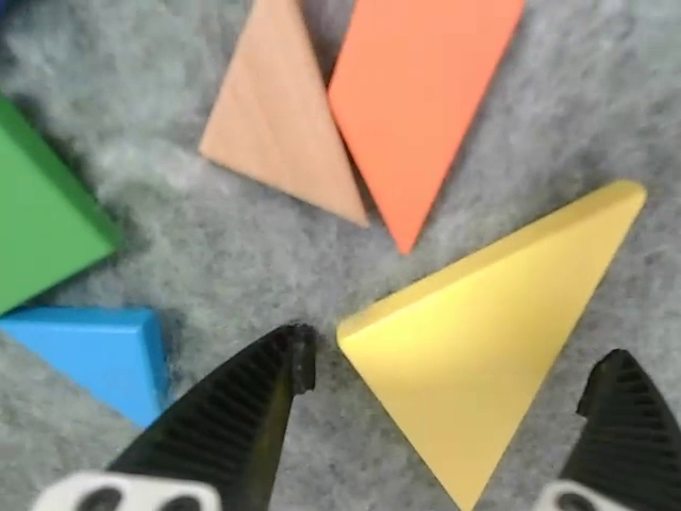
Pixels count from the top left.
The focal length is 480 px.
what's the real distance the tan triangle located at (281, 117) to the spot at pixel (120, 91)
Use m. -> approx. 0.032 m
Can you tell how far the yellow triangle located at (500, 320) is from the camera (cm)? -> approx. 11.9 cm
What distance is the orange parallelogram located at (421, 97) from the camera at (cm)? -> approx. 9.4 cm
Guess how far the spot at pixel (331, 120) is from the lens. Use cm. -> approx. 9.6 cm
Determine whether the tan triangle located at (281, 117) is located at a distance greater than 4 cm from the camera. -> yes
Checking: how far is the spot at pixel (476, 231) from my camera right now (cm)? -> approx. 11.7 cm
